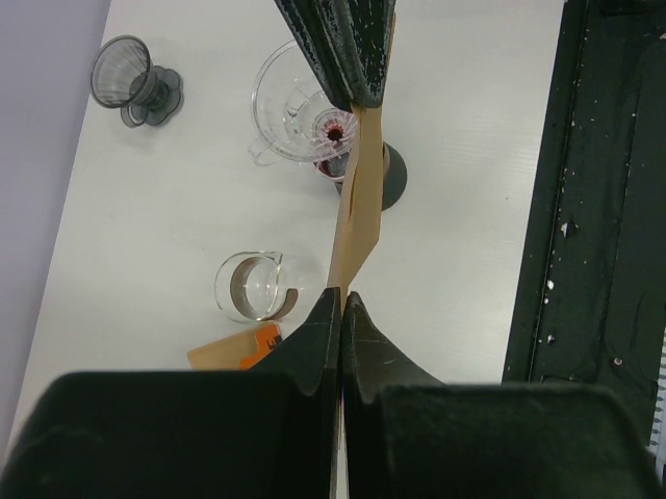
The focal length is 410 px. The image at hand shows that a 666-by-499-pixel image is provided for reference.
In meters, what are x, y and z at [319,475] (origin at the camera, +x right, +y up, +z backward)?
(-0.003, -0.035, -0.063)

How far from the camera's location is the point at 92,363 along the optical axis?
618mm

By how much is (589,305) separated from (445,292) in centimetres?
15.0

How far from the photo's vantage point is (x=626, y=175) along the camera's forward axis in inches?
17.02

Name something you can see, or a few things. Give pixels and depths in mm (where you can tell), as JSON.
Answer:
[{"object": "dripper", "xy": [297, 104], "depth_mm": 366}, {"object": "brown coffee filter", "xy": [356, 222]}]

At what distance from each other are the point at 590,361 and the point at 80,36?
2.835 feet

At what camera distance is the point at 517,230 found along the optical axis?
46.3 cm

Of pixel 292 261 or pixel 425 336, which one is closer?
pixel 425 336

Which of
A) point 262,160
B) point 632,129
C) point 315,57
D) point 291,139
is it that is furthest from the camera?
point 262,160

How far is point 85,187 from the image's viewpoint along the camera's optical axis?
0.659 meters

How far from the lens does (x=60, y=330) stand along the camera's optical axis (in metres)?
0.642

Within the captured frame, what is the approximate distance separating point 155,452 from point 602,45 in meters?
0.581

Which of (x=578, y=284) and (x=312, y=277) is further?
(x=312, y=277)

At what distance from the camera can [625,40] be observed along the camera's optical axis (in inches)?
17.58

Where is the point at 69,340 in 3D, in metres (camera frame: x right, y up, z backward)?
(-0.425, -0.143, -0.635)

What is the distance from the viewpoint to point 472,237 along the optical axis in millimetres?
476

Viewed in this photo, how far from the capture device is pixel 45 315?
25.77 inches

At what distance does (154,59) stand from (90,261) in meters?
0.339
